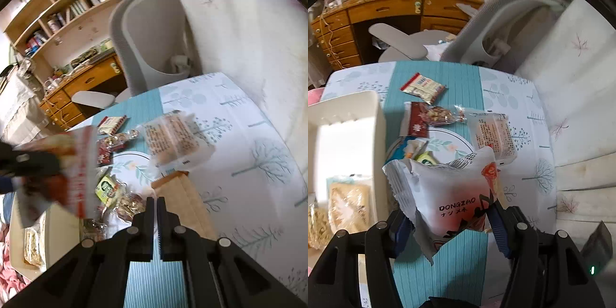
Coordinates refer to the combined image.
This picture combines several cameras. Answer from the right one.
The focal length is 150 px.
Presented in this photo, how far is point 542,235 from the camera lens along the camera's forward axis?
69mm

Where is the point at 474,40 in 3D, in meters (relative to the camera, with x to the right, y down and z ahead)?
(0.042, -0.311, 0.311)

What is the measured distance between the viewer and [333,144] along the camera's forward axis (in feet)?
0.746

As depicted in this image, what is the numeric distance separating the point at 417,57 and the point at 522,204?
1.528ft

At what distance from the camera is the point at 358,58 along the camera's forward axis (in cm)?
76.8

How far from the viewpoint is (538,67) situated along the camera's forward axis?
364mm

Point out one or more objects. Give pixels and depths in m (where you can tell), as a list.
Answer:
- white bin (332, 132): 0.230 m
- pale cracker pack (348, 203): 0.189 m
- noodle pack (312, 220)
- red-edged packet (424, 87): 0.294 m
- nut bar (436, 116): 0.270 m
- round plate (446, 144): 0.294 m

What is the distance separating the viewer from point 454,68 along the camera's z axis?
1.146 feet

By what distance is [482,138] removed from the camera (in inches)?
10.73

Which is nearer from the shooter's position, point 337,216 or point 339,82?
point 337,216

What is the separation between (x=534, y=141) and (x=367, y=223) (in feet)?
1.383

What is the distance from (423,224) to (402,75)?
0.350 meters

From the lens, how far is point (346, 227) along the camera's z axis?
16.9 centimetres

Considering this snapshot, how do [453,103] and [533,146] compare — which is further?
[533,146]

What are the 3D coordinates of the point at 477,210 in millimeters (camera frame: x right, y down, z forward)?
(11, 38, 95)

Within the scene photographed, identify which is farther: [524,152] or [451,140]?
[524,152]

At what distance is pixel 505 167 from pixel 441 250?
0.225 metres

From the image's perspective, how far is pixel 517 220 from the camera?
0.080 m
